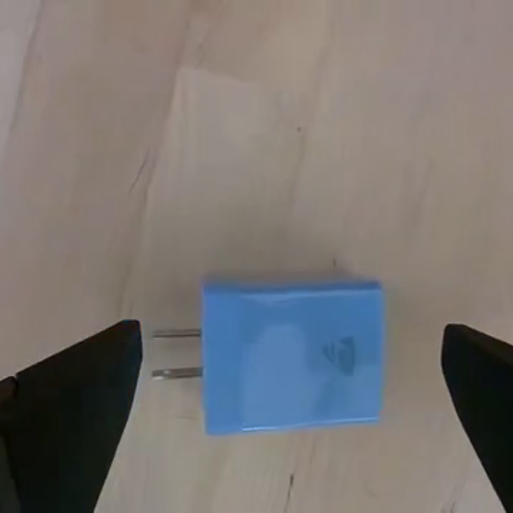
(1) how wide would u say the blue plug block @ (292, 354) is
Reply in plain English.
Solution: The real-world width of the blue plug block @ (292, 354) is close to 5.4 centimetres.
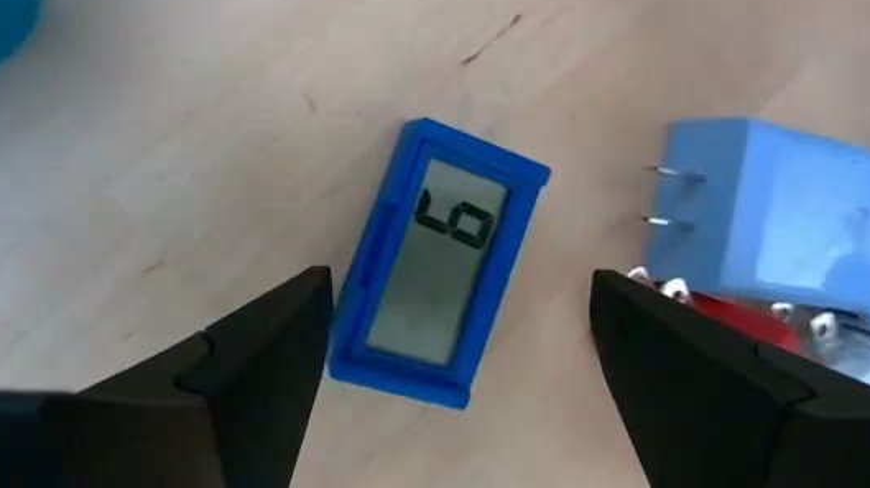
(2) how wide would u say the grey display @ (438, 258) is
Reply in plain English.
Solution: The real-world width of the grey display @ (438, 258) is close to 3.8 centimetres.
